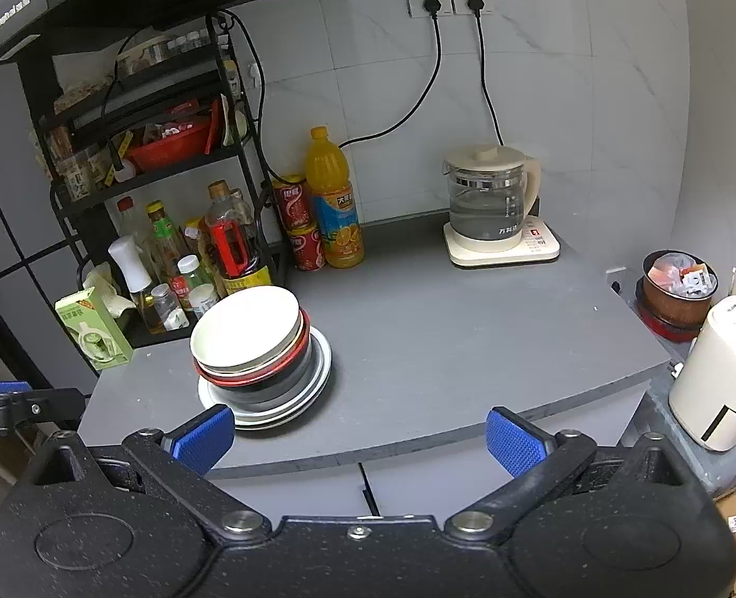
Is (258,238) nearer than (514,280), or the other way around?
(258,238)

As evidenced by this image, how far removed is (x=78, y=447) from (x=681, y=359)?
1.03 m

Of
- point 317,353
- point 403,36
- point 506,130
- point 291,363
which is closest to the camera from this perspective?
point 291,363

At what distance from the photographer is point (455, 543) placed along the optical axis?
0.05m

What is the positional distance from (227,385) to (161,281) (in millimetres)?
364

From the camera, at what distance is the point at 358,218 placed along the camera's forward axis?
0.81m

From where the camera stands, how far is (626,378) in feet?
1.47

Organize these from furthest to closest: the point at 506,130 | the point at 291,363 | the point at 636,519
the point at 506,130, the point at 291,363, the point at 636,519

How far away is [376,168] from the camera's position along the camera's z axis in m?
0.75

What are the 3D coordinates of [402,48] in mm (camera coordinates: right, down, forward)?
(65, -462, 611)

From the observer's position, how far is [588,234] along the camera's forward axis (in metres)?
0.90

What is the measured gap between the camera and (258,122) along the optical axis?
1.992 ft

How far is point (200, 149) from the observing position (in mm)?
546

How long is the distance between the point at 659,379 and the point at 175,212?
1.11 meters

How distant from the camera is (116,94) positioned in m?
0.47

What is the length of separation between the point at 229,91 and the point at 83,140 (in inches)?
14.61

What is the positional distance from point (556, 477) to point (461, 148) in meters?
0.70

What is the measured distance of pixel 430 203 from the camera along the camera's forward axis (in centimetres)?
80.7

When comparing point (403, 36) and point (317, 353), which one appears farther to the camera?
point (403, 36)

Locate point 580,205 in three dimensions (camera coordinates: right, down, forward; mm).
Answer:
(527, -237, 848)

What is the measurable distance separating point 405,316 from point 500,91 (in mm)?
496

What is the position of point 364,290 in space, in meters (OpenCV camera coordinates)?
(-0.006, -0.015, 0.696)
